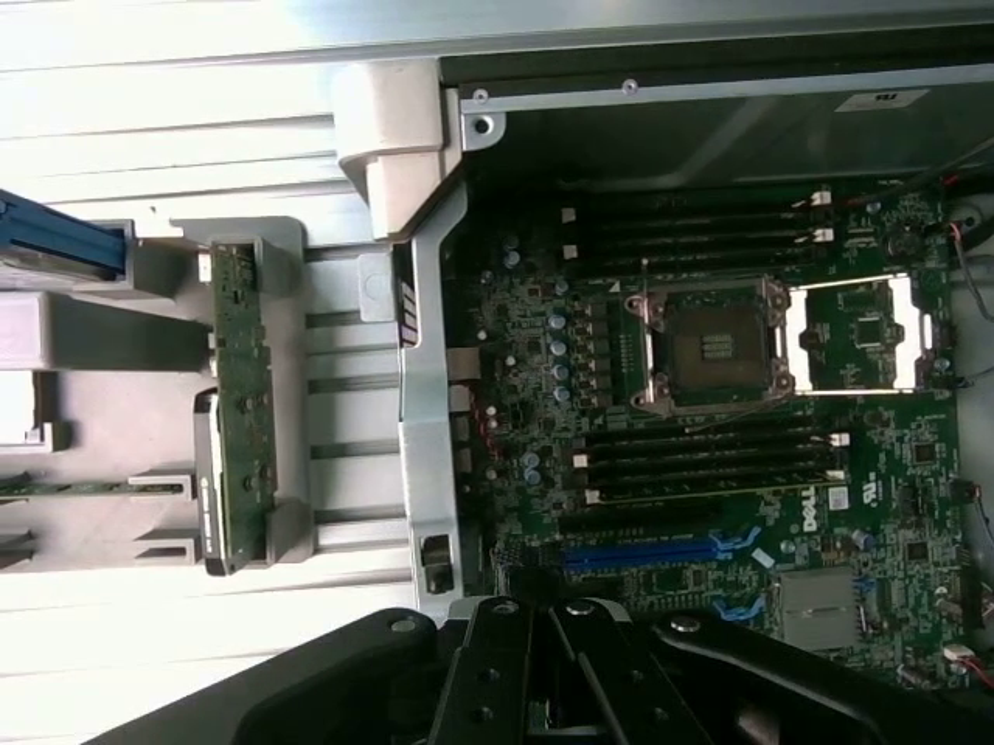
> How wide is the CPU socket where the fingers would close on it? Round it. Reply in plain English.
8 centimeters
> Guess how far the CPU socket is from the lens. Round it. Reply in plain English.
Roughly 35 centimeters from the viewpoint.
